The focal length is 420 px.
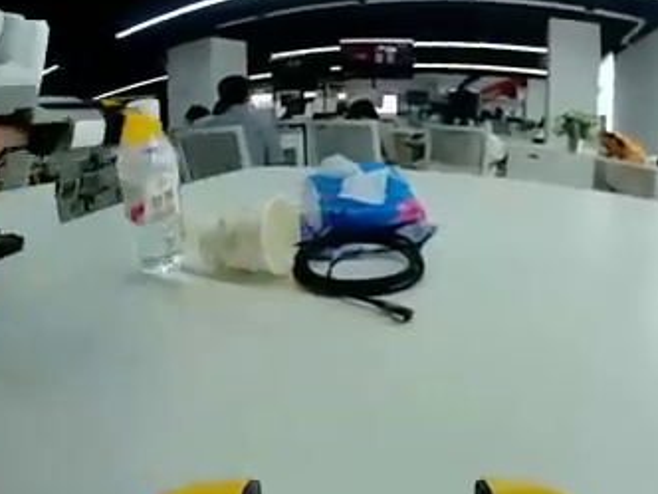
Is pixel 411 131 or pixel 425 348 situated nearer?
pixel 425 348

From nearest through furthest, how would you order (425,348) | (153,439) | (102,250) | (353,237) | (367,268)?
1. (153,439)
2. (425,348)
3. (367,268)
4. (353,237)
5. (102,250)

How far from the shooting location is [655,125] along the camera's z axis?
3.65 meters

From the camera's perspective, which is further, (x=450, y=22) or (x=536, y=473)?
(x=450, y=22)

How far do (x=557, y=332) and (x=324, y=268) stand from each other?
228 mm

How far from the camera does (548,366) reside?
237 millimetres

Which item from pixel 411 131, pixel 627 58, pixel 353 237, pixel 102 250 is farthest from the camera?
pixel 627 58

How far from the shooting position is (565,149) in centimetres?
293.1

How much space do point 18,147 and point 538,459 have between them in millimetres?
383

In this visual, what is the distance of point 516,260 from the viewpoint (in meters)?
0.43

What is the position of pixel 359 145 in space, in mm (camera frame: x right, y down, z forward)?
(198, -673, 2725)

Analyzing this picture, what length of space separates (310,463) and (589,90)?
5.92m

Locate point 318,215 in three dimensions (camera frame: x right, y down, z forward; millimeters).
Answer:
(-12, -36, 474)

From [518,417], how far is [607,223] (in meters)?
0.58

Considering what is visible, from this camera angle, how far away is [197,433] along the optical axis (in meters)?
0.20

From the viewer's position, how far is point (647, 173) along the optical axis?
2418 millimetres

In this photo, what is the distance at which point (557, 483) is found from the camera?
5.76 inches

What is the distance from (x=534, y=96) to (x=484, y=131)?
307.2cm

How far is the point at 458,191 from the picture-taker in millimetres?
836

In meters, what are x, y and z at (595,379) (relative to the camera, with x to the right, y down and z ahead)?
(0.168, 0.080, 0.216)

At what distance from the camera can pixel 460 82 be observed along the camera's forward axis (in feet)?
17.39

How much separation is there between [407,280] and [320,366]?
139 mm

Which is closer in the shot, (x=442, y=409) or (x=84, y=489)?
(x=84, y=489)
